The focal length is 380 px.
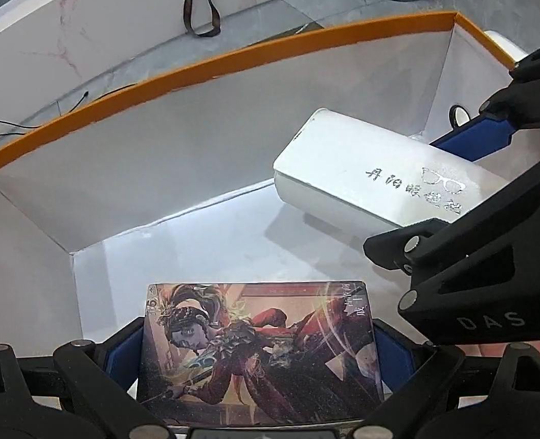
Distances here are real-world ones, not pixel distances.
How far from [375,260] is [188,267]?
0.423ft

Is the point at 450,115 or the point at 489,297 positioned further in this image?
the point at 450,115

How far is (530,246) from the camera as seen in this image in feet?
0.222

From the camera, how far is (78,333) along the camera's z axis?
21.6 centimetres

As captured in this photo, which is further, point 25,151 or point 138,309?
point 138,309

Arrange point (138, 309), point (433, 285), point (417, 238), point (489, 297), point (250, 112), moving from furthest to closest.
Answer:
point (138, 309)
point (250, 112)
point (417, 238)
point (433, 285)
point (489, 297)

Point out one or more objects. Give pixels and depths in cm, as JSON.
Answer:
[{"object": "large orange-rimmed white cardboard box", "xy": [210, 66], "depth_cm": 17.2}]

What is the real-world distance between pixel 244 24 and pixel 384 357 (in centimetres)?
113.5

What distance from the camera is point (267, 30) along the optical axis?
1022 millimetres

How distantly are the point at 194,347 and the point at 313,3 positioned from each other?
1.225 meters

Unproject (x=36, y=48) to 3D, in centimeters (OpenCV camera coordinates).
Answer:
(-62.2, -46.5, 81.0)

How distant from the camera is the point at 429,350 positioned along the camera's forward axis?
0.318 ft

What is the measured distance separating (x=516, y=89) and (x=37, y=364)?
197 millimetres

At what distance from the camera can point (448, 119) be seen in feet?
0.784

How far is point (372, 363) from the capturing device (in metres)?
0.122

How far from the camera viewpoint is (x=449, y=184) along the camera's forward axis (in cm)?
15.2

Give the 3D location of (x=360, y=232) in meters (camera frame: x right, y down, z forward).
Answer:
(0.040, 0.005, 0.167)

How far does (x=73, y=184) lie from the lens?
0.200 m
